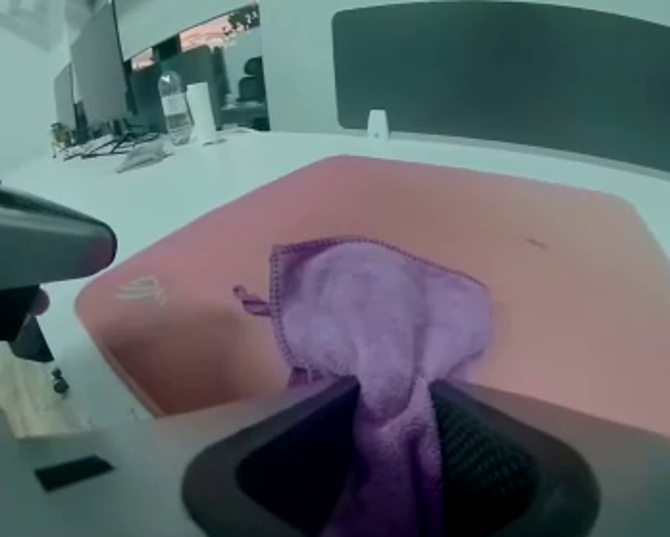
is the camera less than 7 inches away from the cloth @ [372, 326]
yes

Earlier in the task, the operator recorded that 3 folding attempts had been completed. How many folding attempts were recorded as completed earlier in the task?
3 folding attempts.

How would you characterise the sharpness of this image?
Somewhat soft and slightly blurry.

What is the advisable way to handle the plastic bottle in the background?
Grip it gently and keep it upright.

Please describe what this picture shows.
A gripper holds a purple cloth over a pinkish-orange mat on a white desk, with monitors, a plastic bottle and a dark panel in the background.

